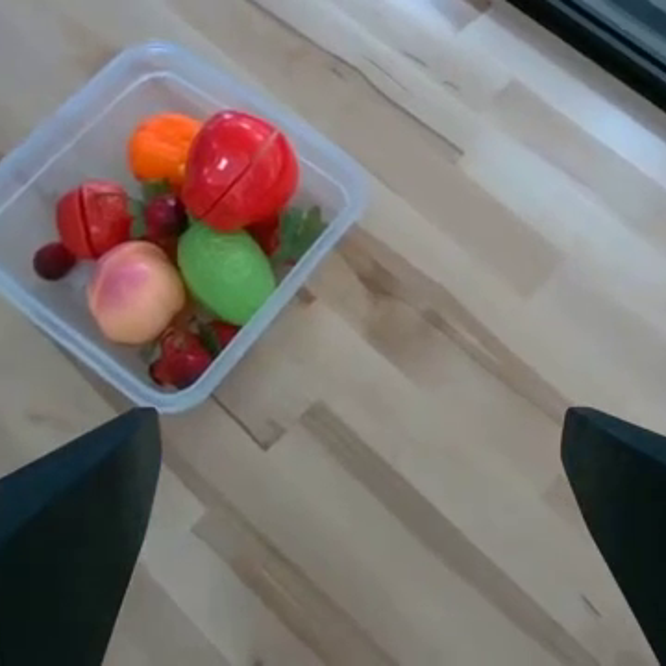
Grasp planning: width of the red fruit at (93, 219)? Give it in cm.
About 4.5 centimeters
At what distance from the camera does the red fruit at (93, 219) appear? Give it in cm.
About 33.7 centimeters
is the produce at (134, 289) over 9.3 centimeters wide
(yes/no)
No
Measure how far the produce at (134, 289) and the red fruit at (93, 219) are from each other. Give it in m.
About 0.052 meters
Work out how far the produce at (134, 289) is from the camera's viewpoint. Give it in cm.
About 32.1 centimeters
